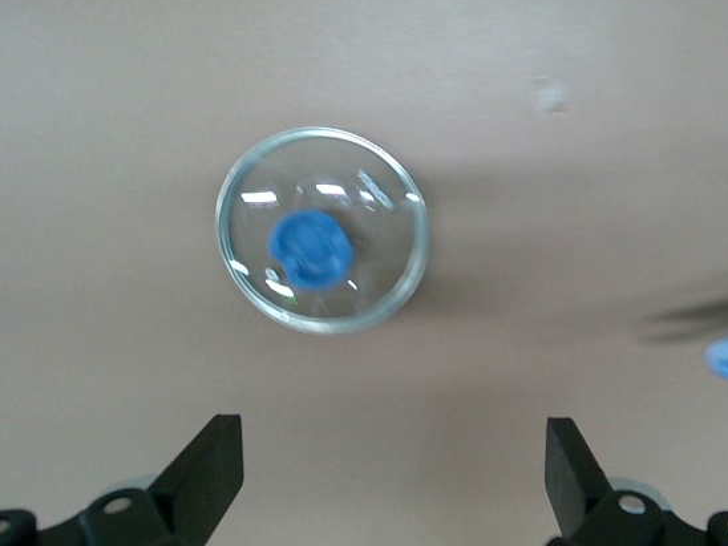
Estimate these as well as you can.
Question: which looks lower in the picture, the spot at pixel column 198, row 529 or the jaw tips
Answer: the spot at pixel column 198, row 529

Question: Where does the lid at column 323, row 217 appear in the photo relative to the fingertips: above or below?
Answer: above

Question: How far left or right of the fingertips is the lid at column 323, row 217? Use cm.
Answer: left 6.8 cm

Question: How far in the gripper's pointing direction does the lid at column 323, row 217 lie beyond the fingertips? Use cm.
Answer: 21.9 cm

